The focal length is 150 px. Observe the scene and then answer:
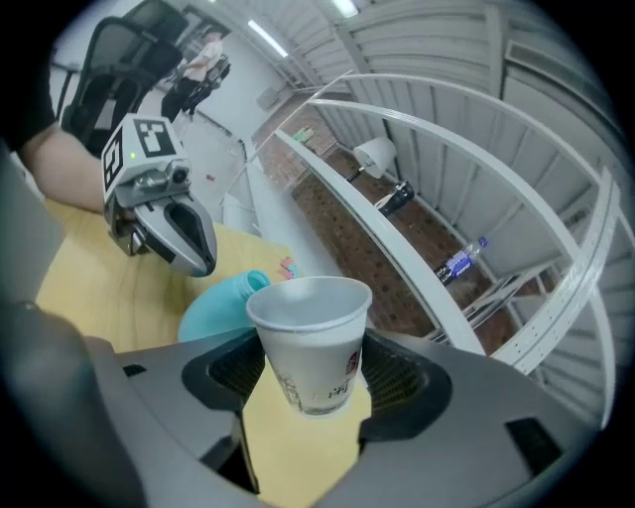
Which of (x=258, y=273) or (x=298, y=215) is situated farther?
(x=298, y=215)

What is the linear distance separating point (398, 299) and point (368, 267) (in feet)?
0.983

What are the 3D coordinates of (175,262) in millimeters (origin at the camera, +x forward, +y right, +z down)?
(122, -143, 8)

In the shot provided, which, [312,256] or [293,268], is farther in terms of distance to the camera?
[312,256]

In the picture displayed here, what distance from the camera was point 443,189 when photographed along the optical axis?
1.983ft

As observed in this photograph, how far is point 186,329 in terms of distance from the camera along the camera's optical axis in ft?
0.367

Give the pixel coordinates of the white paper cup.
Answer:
(308, 327)

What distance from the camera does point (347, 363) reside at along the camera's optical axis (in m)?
0.070

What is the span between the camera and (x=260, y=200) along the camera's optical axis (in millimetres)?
923

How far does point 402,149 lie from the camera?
0.664 metres

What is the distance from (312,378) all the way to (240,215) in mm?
1628

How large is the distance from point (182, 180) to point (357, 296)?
22.5cm

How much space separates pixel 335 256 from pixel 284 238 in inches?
21.24

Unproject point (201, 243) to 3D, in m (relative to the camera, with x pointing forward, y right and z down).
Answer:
(0.152, -0.130, -0.013)

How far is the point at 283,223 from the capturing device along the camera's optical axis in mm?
950

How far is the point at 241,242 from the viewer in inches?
13.60

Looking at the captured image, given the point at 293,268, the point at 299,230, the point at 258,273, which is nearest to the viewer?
the point at 258,273

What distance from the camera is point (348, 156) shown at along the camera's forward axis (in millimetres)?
1418
